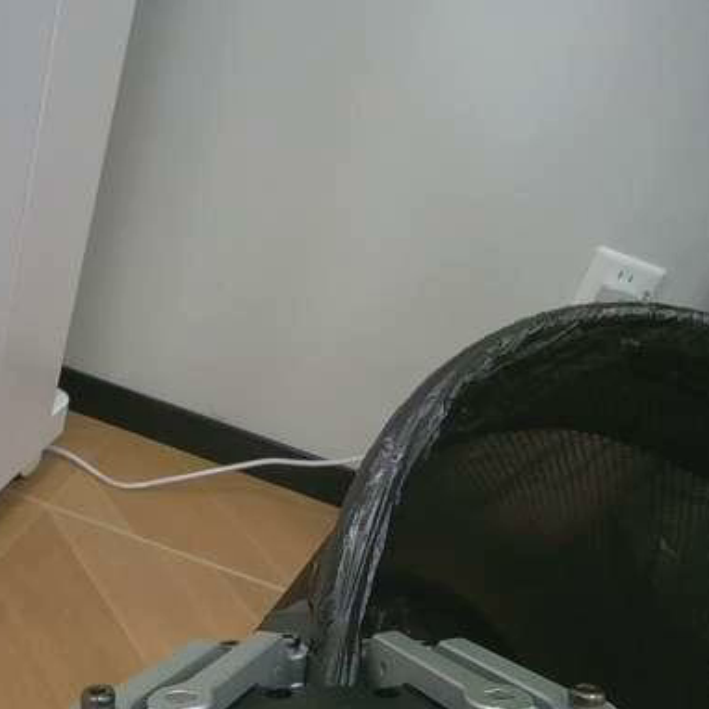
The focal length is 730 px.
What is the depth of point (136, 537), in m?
0.81
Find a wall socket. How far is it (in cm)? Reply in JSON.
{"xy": [617, 277], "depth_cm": 83.6}
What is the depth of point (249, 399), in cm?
97.7
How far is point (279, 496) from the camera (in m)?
0.98
